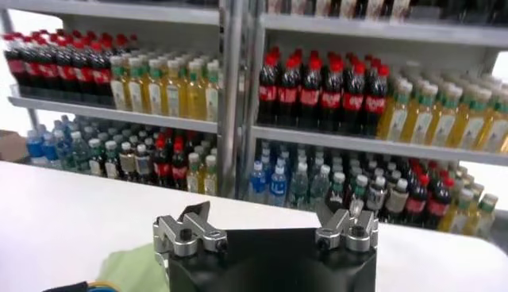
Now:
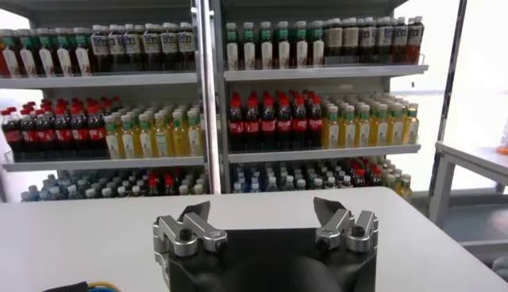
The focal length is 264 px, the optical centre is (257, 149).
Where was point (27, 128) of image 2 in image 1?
[29, 59]
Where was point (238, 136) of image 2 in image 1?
[268, 104]
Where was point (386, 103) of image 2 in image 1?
[490, 90]
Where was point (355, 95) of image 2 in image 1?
[438, 71]
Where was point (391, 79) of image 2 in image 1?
[500, 54]
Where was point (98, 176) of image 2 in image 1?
[110, 125]
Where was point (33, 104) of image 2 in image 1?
[44, 32]
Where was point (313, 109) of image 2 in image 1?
[376, 84]
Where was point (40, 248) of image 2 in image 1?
out of view
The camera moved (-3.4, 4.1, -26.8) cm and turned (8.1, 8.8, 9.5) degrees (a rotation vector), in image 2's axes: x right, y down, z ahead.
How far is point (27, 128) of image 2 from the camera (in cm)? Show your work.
In image 1: (29, 59)
Lens distortion: small
Corrected for the turn = (29, 59) rotated by (-8.1, -8.8, -9.5) degrees = (-55, 135)
Parallax in x = -55 - 27 = -82 px
Pixels from centre = -55 - 257 = -312 px
Depth = (focal length · move right - pixels from centre · move ahead) / parallax = (264 · (-3.4) - (-312) · (-26.8)) / (-82) = (-897.6 - 8361.6) / (-82) = -9259.2 / (-82) = 112.9 cm
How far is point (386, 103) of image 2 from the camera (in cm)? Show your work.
In image 1: (490, 90)
Lens distortion: small
Corrected for the turn = (490, 90) rotated by (-8.1, -8.8, -9.5) degrees = (413, 103)
Parallax in x = 413 - 386 = 27 px
Pixels from centre = 413 - 257 = 156 px
Depth = (focal length · move right - pixels from centre · move ahead) / parallax = (264 · (-3.4) - 156 · (-26.8)) / 27 = (-897.6 - (-4180.8)) / 27 = 3283.2 / 27 = 121.6 cm
